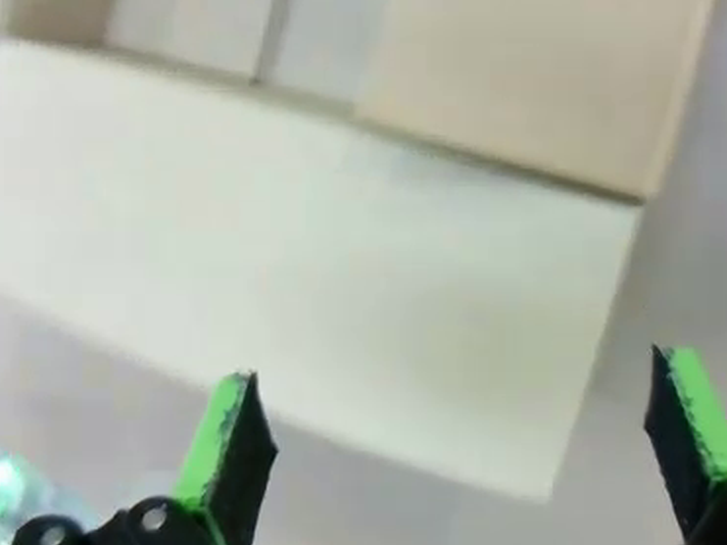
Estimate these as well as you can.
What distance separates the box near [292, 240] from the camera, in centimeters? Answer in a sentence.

From the look of it, the box near [292, 240] is 30.2 cm from the camera.

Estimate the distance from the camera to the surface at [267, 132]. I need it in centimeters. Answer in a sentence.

Relative to the camera, the surface at [267, 132] sits at a depth of 31.0 cm.

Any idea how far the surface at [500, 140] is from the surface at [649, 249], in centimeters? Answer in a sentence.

The segment joining the surface at [500, 140] and the surface at [649, 249] has a length of 15.5 cm.

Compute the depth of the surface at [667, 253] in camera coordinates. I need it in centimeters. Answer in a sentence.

The photo places the surface at [667, 253] at a depth of 37.1 cm.

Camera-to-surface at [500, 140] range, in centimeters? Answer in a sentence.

The distance from the camera to the surface at [500, 140] comes out to 26.7 cm.

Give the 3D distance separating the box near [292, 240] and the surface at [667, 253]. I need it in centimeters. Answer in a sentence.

The distance of the box near [292, 240] from the surface at [667, 253] is about 20.9 cm.

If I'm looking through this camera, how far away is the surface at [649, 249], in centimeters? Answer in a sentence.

Along the camera's viewing axis, the surface at [649, 249] is 37.4 cm out.

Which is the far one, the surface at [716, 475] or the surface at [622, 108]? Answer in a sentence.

Between the surface at [716, 475] and the surface at [622, 108], the greater distance from the camera belongs to the surface at [622, 108].

